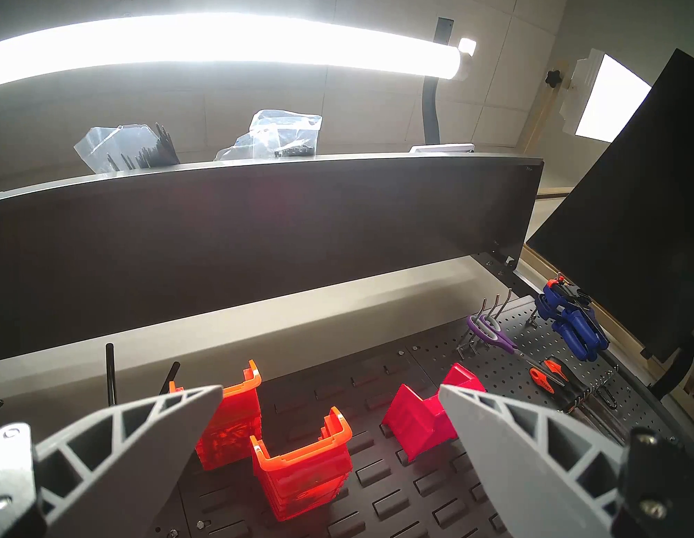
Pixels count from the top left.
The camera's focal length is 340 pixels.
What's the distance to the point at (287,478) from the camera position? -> 31.1 cm.
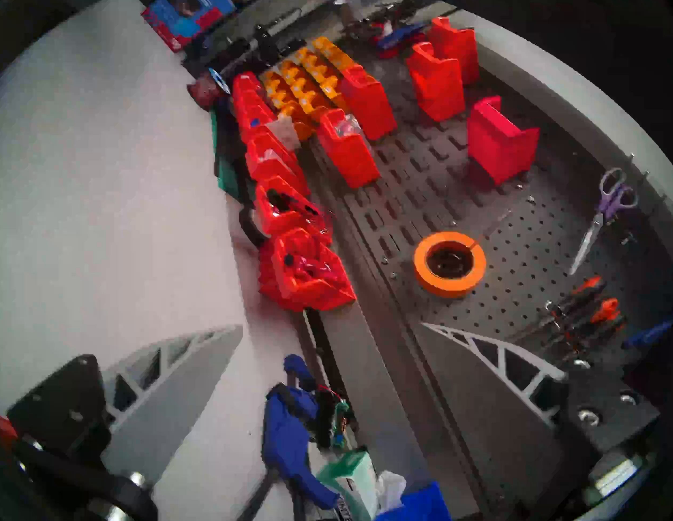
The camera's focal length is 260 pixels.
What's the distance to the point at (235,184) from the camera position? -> 64.2 cm.
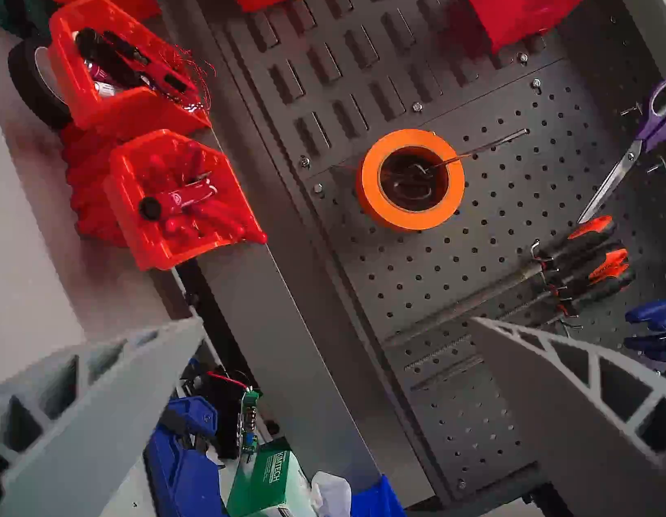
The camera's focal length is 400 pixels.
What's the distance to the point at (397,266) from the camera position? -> 48.2 cm.
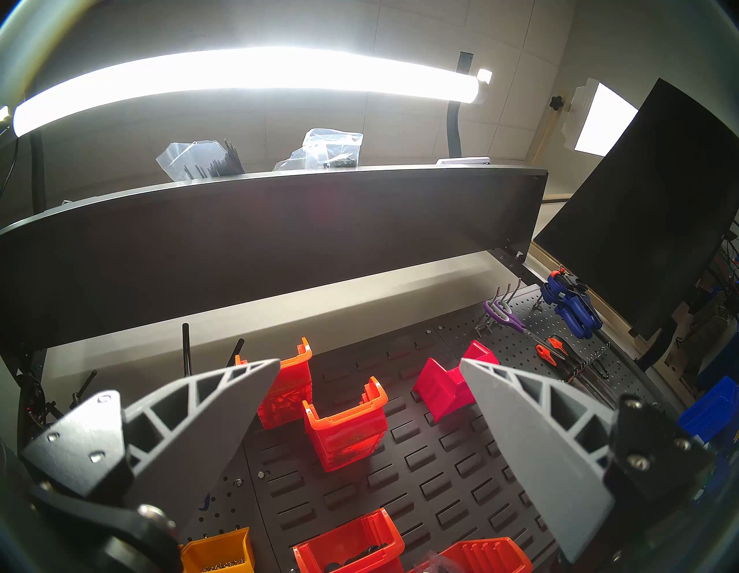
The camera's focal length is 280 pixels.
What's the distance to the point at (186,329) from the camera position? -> 43.9 cm.
